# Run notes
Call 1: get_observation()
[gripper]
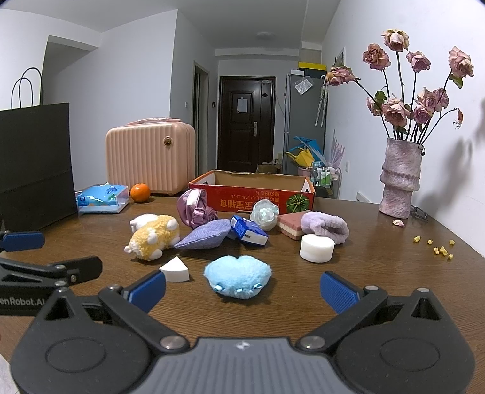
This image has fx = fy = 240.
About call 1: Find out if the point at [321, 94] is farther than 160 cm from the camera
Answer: yes
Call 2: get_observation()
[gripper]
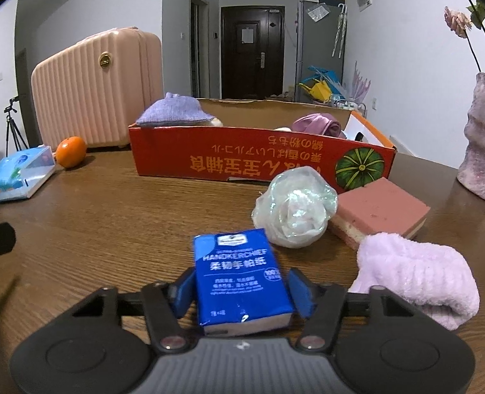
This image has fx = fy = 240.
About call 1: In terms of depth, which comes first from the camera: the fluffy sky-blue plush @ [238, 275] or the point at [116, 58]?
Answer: fluffy sky-blue plush @ [238, 275]
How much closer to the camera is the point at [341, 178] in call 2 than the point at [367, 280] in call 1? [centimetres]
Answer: 7.7
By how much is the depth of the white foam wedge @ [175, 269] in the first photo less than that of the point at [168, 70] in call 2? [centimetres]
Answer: 207.6
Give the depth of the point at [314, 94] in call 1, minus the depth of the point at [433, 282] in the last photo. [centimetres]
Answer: 279.9
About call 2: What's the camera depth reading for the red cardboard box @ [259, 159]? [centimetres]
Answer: 26.3
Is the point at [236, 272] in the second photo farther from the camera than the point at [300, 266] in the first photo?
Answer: no
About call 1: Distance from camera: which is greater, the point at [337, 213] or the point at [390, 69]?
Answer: point at [390, 69]
